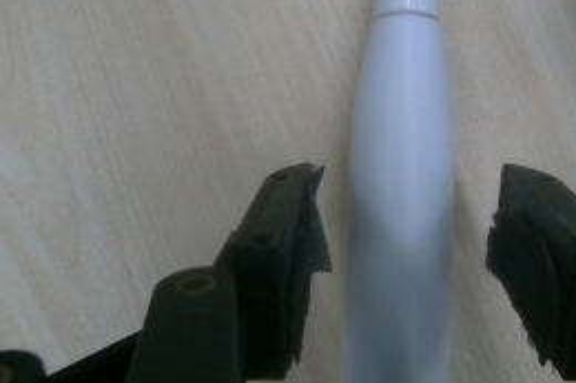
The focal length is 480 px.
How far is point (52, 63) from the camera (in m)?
0.12
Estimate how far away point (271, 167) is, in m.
0.12
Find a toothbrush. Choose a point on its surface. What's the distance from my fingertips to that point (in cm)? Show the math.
Where the fingertips would meet: pixel (400, 205), depth ≈ 11.2 cm
Toothbrush: pixel (397, 342), depth ≈ 9.3 cm
Ahead = object depth - fingertip depth = 9.3 - 11.2 = -1.9 cm
Right of the fingertips ≈ -0.2 cm
Down from the fingertips ≈ 2.5 cm
Straight-line distance = √(ahead² + right² + down²) = √((-1.9)² + (-0.2)² + 2.5²) = 3.1 cm
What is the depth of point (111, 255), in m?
0.12
